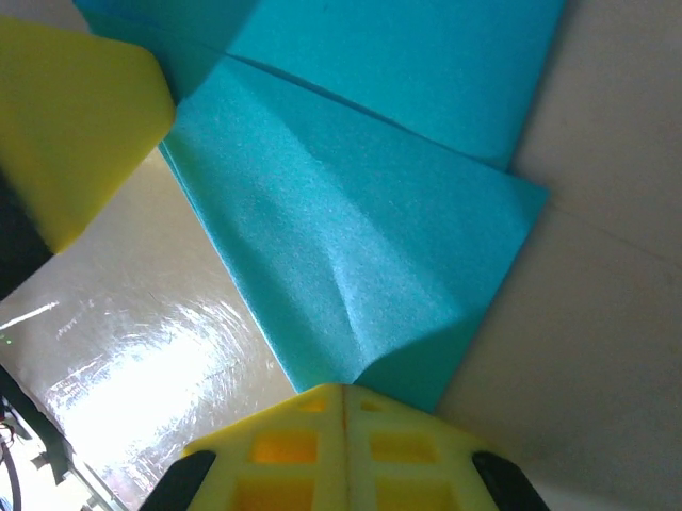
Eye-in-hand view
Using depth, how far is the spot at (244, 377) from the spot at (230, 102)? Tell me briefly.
Around 7.3 cm, point to point.
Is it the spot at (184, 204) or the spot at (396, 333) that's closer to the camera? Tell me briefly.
Closer: the spot at (396, 333)
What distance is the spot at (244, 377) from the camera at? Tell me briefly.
Close to 11.6 cm.
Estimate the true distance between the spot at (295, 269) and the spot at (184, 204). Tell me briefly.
It's about 3.5 cm.
